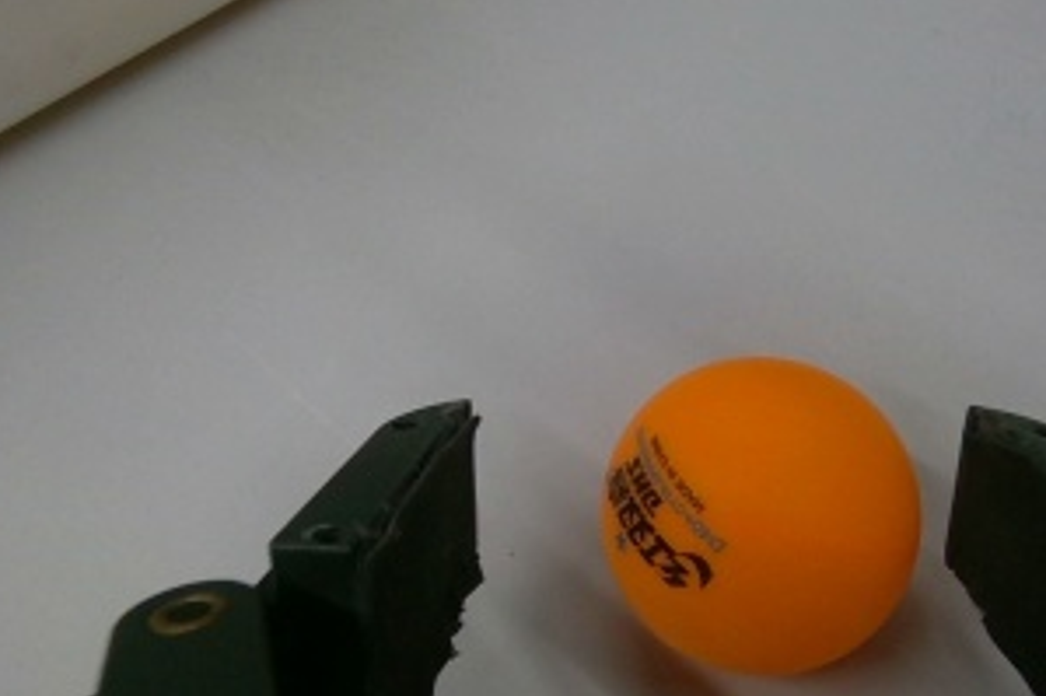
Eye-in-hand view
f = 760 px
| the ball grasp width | 37 mm. |
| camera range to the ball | 83 mm. |
